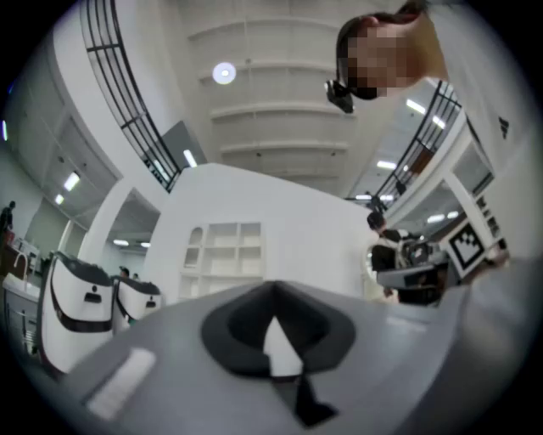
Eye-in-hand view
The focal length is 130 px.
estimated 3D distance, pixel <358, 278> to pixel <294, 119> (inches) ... 213.4
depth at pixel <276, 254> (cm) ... 154.9
